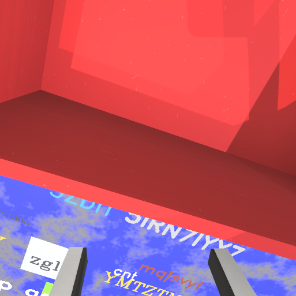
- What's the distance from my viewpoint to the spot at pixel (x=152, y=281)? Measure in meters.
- 0.21 m.
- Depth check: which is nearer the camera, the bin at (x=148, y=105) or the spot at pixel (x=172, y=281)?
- The bin at (x=148, y=105).
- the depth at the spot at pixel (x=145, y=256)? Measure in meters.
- 0.20 m.
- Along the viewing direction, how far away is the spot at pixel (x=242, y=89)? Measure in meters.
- 0.13 m.
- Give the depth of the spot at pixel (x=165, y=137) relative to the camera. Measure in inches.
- 5 in.
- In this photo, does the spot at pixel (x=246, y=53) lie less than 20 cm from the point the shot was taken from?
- Yes.
